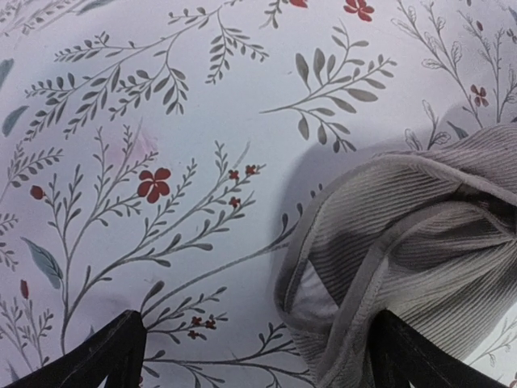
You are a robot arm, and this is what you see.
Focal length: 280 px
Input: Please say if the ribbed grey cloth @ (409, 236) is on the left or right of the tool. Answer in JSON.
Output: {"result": "right"}
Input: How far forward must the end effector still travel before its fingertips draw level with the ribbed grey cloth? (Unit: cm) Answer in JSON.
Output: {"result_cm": 1.5}
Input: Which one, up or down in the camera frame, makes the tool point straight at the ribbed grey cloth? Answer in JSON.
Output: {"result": "up"}
